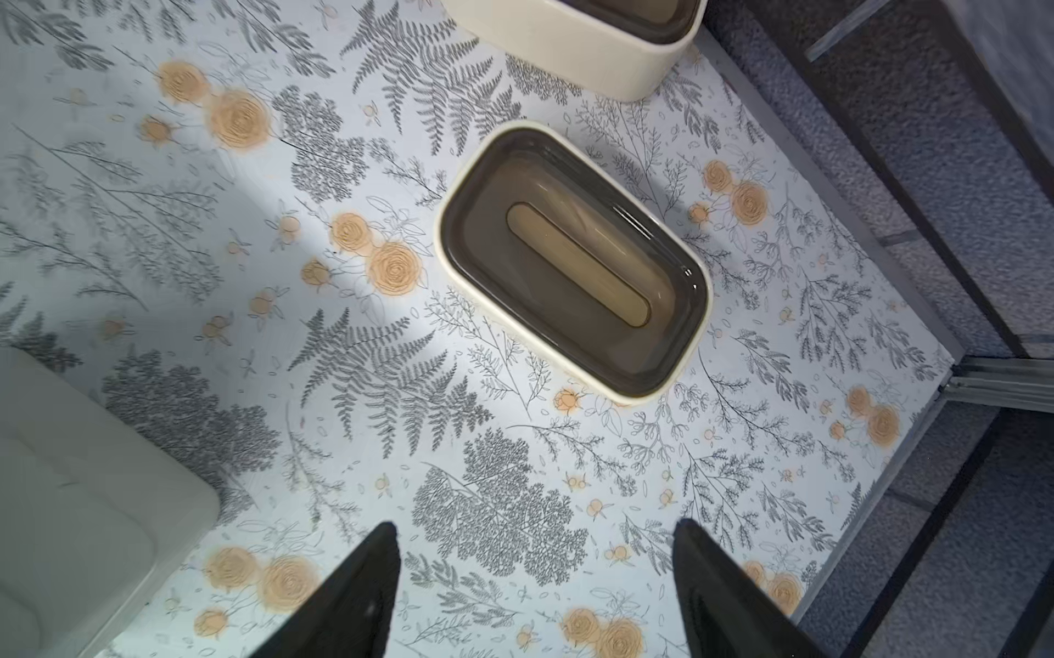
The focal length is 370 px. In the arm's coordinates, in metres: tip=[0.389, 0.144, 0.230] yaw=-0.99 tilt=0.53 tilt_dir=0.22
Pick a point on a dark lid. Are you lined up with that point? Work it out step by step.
Dark lid: at (547, 238)
Where the gripper would land: (480, 404)
Offset right in the image ≈ 0.039 m
Offset up in the image ≈ 0.116 m
Image right, in the arm's axes = (cos(yaw), sin(yaw)) = (cos(-0.99), sin(-0.99)) = (0.549, -0.836)
Image up, in the arm's axes = (-sin(yaw), cos(yaw)) = (0.836, 0.549)
Move = offset right × image right + offset up × image up = 0.039 × (0.549, -0.836) + 0.116 × (0.836, 0.549) = (0.118, 0.031) m
New position = tip + move = (0.389, 0.144) + (0.118, 0.031) = (0.507, 0.175) m
Distance to move = √(0.118² + 0.031²) = 0.122 m
Lined up (within 0.02 m)? 0.122 ≥ 0.02, so no
